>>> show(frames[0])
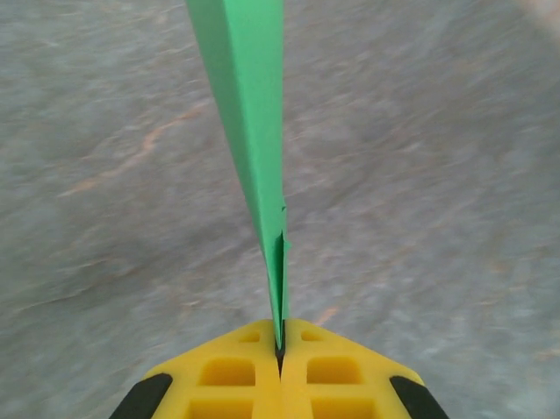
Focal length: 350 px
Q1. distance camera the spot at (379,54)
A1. Around 487 mm.

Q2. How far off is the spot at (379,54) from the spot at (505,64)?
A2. Around 199 mm.

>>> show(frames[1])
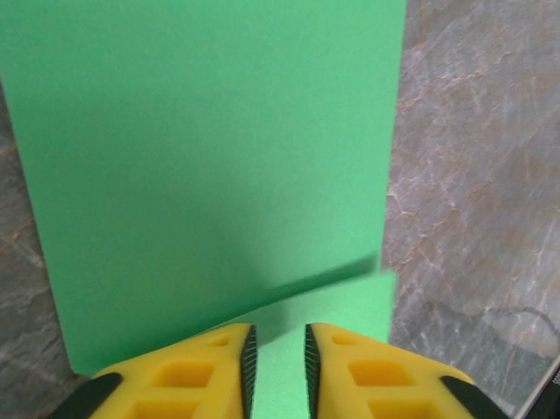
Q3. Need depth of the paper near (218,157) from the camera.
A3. Around 85 mm.

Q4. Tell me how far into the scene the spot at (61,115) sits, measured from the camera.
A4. Around 64 mm.

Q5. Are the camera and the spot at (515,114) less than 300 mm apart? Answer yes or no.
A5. Yes.

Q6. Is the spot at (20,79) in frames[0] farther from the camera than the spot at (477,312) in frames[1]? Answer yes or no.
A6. Yes.

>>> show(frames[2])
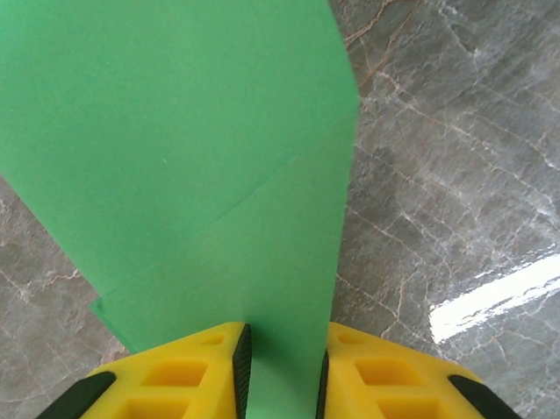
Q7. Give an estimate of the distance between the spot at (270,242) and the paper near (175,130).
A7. Around 46 mm.

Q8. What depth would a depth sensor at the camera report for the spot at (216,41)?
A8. Around 103 mm.

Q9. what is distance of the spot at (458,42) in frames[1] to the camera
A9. Around 140 mm.

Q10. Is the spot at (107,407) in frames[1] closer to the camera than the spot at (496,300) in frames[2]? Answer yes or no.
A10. Yes.

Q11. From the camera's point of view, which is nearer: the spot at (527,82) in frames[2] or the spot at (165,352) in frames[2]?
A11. The spot at (165,352) in frames[2].

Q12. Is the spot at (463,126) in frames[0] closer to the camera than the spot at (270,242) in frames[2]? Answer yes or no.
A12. No.

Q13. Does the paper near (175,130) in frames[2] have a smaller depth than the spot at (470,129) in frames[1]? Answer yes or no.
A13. Yes.

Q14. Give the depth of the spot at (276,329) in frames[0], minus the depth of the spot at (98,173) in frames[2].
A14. -40 mm.

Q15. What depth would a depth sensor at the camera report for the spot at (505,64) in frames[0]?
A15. Around 518 mm.

